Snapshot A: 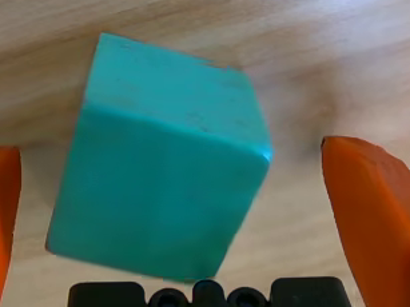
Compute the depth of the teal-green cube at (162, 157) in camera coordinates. Roughly 10.5 cm
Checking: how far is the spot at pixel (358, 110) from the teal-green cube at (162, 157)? Roughly 6.9 cm
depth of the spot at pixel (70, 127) Roughly 14.5 cm
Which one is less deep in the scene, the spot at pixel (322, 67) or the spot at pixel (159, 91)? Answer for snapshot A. The spot at pixel (159, 91)
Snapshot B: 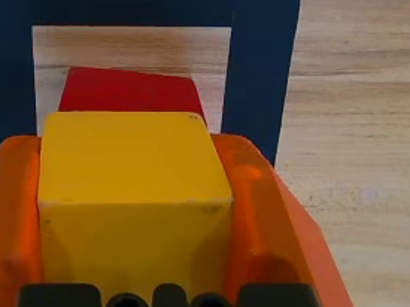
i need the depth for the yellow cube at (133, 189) Roughly 11.9 cm
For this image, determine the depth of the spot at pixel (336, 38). Roughly 19.0 cm
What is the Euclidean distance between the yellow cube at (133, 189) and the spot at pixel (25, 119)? Roughly 8.5 cm
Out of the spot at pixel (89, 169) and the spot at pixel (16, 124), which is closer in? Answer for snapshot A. The spot at pixel (89, 169)
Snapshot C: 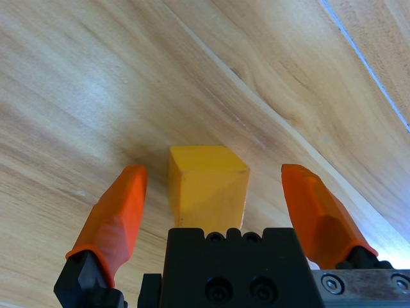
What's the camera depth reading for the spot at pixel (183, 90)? Roughly 14.9 cm
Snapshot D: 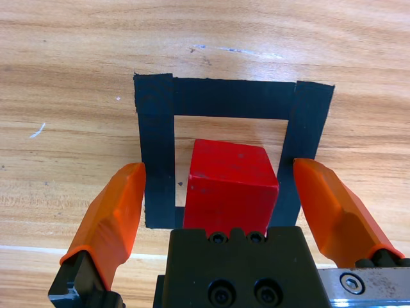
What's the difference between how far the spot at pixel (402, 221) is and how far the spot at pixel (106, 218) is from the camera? Roughly 7.5 cm
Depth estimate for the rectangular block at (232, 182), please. Roughly 10.7 cm
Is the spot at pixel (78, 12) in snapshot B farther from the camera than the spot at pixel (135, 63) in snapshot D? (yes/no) Yes
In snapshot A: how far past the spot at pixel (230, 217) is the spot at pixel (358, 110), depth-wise Roughly 3.6 cm
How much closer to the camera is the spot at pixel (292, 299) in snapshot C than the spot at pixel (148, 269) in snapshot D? 13.3 cm
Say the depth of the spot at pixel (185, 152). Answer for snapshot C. Roughly 15.1 cm
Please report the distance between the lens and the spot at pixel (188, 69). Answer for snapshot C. Roughly 14.5 cm
